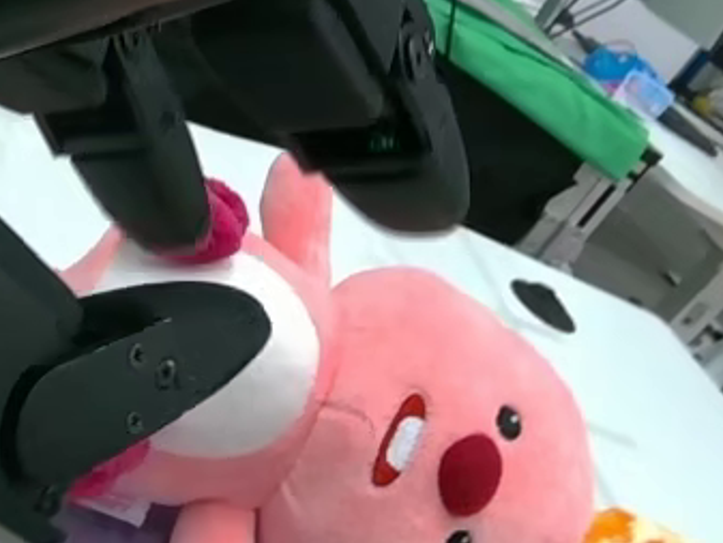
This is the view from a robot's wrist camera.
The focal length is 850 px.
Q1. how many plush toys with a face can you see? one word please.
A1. one

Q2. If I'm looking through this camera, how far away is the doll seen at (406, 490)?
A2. 25.3cm

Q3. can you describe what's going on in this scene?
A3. a black robotic gripper is hovering over a pink plush toy lying on a white table. the toy has a white belly, a dark red nose and small black eyes. in the background there's a green covering and some cluttered items on another surface.

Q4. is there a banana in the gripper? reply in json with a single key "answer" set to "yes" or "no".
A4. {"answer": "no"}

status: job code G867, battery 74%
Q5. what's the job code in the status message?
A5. the job code is G867.

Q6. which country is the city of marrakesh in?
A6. morocco

